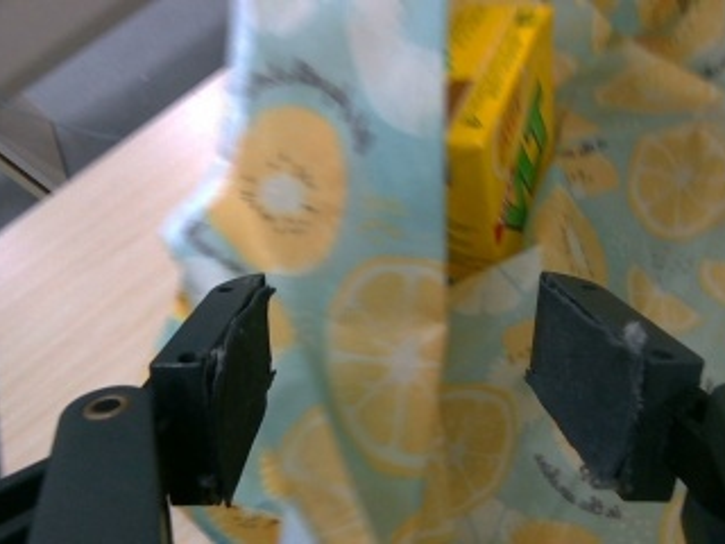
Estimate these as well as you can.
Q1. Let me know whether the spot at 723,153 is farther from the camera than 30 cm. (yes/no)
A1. no

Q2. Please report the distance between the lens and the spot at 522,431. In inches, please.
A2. 7.2 in

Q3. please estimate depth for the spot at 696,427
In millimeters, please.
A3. 66 mm

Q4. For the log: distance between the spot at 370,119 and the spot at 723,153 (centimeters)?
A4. 16.3 cm

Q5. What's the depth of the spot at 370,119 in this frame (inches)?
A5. 5.3 in

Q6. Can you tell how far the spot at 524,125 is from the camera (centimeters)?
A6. 16.6 cm

